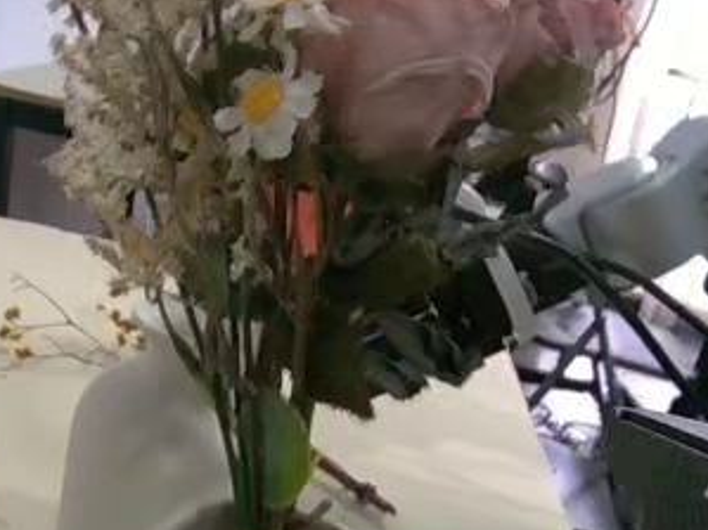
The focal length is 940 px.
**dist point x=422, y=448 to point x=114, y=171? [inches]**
around 16.2 inches

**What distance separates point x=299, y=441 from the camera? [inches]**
around 7.7 inches

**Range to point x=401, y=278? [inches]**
around 7.4 inches

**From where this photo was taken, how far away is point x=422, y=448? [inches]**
around 22.3 inches

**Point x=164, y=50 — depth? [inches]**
around 6.9 inches

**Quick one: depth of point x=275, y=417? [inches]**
around 7.5 inches

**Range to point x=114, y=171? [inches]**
around 7.3 inches

